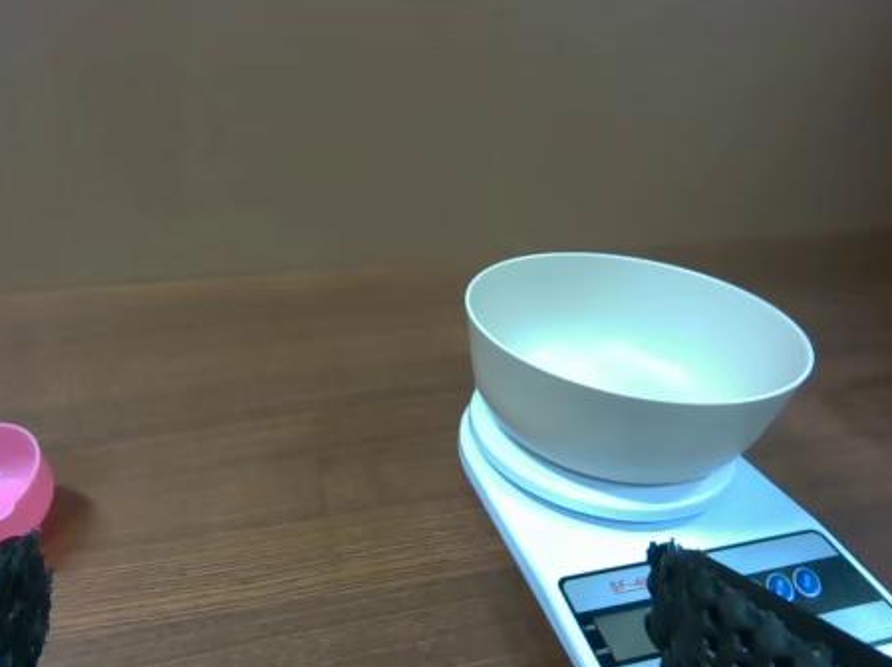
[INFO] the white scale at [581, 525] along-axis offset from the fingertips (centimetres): 17.2
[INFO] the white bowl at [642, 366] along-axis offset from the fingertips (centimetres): 28.2
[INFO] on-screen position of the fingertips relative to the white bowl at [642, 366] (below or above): below
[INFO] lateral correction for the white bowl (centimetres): right: 17.3
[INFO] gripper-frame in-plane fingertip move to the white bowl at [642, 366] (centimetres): right: 17.3, down: 11.2
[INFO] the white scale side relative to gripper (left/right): right
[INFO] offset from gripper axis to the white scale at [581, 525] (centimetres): right: 10.6, down: 14.1
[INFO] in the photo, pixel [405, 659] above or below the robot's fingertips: below
